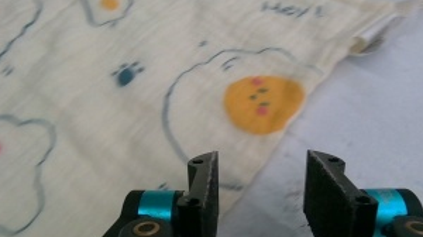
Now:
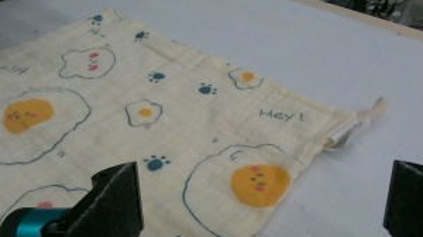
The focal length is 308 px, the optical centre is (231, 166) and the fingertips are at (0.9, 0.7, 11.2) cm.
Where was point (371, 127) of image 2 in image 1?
[416, 22]
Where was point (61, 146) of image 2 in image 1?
[6, 58]
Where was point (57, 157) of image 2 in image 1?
[1, 75]
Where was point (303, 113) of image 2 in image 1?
[321, 6]
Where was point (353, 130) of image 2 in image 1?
[390, 27]
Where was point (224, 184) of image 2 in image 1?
[216, 103]
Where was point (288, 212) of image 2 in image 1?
[302, 140]
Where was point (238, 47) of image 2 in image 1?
out of view
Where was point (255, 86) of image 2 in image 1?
out of view
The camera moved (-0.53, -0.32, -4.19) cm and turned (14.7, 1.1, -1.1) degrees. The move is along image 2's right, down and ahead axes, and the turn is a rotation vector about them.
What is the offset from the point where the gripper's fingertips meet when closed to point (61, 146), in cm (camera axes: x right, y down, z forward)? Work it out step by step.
In image 1: (6, 58)
Lens distortion: small
Without the rotation = (6, 58) rotated by (-14.7, -1.1, 1.1) degrees = (11, 136)
Shift in x = 11 - 61 = -50 px
Pixels from centre = 11 - 231 = -220 px
Depth = (focal length * move right - pixels from centre * move ahead) / shift = (308 * (-0.53) - (-220) * (-4.19)) / (-50) = (-163.24 - 921.8) / (-50) = -1085.04 / (-50) = 21.7 cm
Right of the camera = (x - centre x) * depth / focal length = (61 - 231) * 21.7 / 308 = -12.0 cm
Down from the camera = (y - centre y) * depth / focal length = (146 - 166) * 21.7 / 308 = -1.4 cm
From the fingertips = (right, down, depth) - fingertips = (-12.0, -1.4, 21.7) - (0.9, 0.7, 11.2) = (-12.9, -2.1, 10.5) cm
Between the fingers? no
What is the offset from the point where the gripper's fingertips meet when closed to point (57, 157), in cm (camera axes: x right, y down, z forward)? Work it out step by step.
In image 1: (1, 75)
Lens distortion: small
Without the rotation = (1, 75) rotated by (-14.7, -1.1, 1.1) degrees = (3, 152)
Shift in x = 3 - 57 = -54 px
Pixels from centre = 3 - 231 = -228 px
Depth = (focal length * move right - pixels from centre * move ahead) / shift = (308 * (-0.53) - (-228) * (-4.19)) / (-54) = (-163.24 - 955.32) / (-54) = -1118.56 / (-54) = 20.7 cm
Right of the camera = (x - centre x) * depth / focal length = (57 - 231) * 20.7 / 308 = -11.7 cm
Down from the camera = (y - centre y) * depth / focal length = (157 - 166) * 20.7 / 308 = -0.6 cm
From the fingertips = (right, down, depth) - fingertips = (-11.7, -0.6, 20.7) - (0.9, 0.7, 11.2) = (-12.6, -1.3, 9.5) cm
Between the fingers? no
